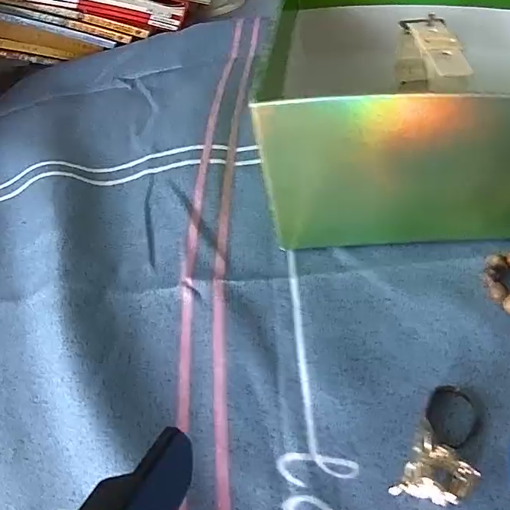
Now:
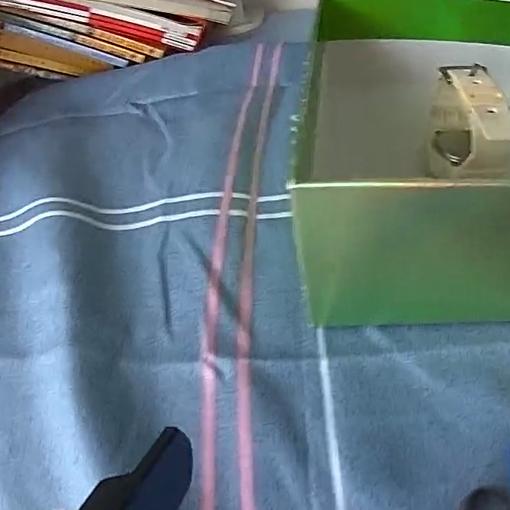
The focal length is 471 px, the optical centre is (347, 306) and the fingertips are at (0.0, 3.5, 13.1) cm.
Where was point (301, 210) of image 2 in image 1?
[266, 132]
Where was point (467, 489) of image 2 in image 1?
[430, 387]
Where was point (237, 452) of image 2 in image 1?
[211, 362]
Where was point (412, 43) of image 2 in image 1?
[379, 8]
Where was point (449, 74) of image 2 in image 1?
[408, 27]
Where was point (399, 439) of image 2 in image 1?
[363, 344]
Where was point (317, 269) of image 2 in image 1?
[282, 188]
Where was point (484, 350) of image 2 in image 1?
[446, 265]
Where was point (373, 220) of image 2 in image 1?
[334, 139]
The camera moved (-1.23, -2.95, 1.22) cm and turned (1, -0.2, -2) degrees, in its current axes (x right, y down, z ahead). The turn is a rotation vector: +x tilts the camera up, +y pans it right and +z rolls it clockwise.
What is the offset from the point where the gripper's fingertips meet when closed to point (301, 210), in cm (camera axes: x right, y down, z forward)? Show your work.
In image 1: (266, 132)
Lens distortion: too large to triangulate
Estimated depth ≈ 13.7 cm
Right of the camera = (x − centre x) × depth / focal length = (301 − 347) × 13.7 / 471 = -1.3 cm
Down from the camera = (y − centre y) × depth / focal length = (210 − 306) × 13.7 / 471 = -2.8 cm
Offset = (right, down, depth) − fingertips = (-1.3, -2.8, 13.7) − (0.0, 3.5, 13.1) = (-1.3, -6.3, 0.6) cm
Between the fingers? no
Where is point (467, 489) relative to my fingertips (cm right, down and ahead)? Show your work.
In image 1: (430, 387)
Lens distortion: too large to triangulate
Estimated depth ≈ 14.8 cm
Right of the camera ≈ 4.1 cm
Down from the camera ≈ 6.2 cm
Offset = (right, down, depth) − fingertips = (4.1, 6.2, 14.8) − (0.0, 3.5, 13.1) = (4.1, 2.7, 1.7) cm
Between the fingers? no
